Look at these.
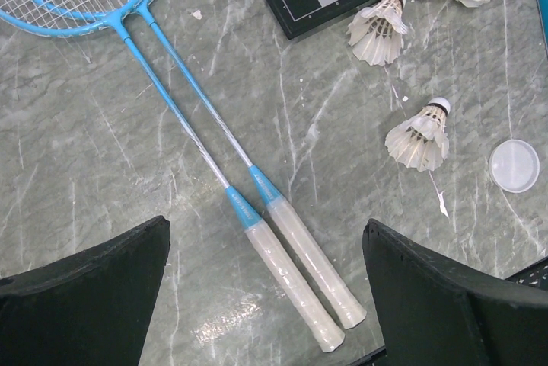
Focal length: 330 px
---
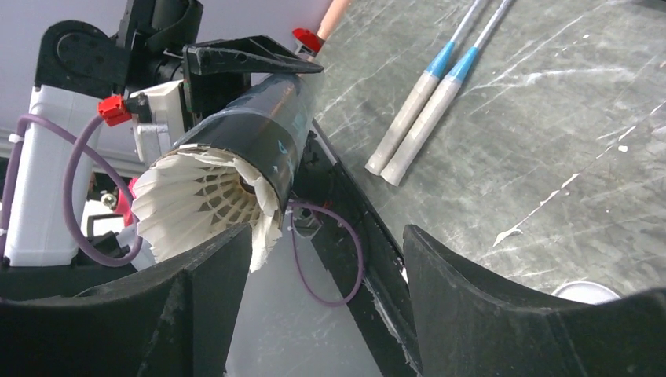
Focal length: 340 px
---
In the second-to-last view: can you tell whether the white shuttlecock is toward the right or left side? Right.
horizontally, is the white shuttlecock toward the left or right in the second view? Left.
